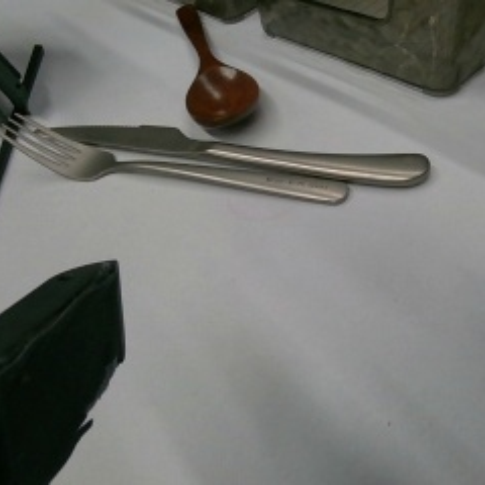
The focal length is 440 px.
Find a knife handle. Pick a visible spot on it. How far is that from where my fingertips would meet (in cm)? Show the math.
Where the fingertips would meet: pixel (321, 268), depth ≈ 11.2 cm
Knife handle: pixel (399, 168), depth ≈ 19.3 cm
Forward = object depth - fingertip depth = 19.3 - 11.2 = 8.1 cm
Right of the fingertips ≈ 4.1 cm
Down from the fingertips ≈ -3.9 cm
Straight-line distance = √(forward² + right² + down²) = √(8.1² + 4.1² + (-3.9)²) = 9.9 cm
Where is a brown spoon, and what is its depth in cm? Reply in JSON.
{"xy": [223, 93], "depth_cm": 23.2}
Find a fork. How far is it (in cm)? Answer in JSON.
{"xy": [77, 160], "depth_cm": 24.6}
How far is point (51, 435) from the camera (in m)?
0.063
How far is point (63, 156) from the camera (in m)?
0.255
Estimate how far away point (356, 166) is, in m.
0.199
